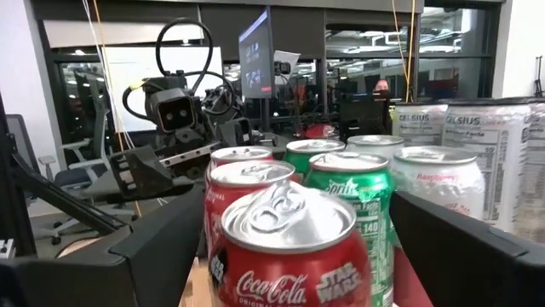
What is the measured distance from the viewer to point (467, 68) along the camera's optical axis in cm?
418.6

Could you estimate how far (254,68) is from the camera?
49.00 inches

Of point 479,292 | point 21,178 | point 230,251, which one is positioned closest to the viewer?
point 479,292

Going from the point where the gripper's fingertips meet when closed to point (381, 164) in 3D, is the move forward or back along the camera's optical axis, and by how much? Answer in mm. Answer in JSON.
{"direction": "forward", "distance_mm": 68}

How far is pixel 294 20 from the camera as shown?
3.321 metres

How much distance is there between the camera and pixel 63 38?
2.954 m

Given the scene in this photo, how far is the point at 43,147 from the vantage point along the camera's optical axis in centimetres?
285.7

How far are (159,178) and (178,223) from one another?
0.807 ft

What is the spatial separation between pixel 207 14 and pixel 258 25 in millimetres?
2317

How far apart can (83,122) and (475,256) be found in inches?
151.19

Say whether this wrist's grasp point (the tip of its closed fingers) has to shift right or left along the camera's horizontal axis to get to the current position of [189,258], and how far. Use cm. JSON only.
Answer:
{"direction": "left", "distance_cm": 4.0}

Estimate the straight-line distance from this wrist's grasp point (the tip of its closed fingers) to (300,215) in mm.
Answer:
9

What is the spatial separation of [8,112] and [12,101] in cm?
11.3

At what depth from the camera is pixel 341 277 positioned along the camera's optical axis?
8.6 cm

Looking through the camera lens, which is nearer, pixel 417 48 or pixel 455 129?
pixel 455 129

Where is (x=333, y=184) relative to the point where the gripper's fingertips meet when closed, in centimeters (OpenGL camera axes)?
(2.4, -0.1, -6.2)

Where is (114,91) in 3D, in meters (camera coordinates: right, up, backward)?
(-1.770, 0.669, -2.963)

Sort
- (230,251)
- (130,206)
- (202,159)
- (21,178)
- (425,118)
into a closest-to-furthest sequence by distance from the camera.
(230,251), (425,118), (202,159), (21,178), (130,206)

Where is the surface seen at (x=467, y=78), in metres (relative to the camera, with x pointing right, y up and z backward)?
(2.940, 1.154, -4.226)

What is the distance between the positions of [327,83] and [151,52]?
2.138 m

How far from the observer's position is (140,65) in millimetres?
2968

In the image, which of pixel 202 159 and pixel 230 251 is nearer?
pixel 230 251

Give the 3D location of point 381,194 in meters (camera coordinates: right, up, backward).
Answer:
(0.064, -0.026, -0.171)

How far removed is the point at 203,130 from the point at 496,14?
208.73 inches

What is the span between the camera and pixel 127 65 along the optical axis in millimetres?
2957

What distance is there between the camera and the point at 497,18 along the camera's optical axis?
13.216ft

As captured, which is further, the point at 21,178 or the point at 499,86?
the point at 499,86
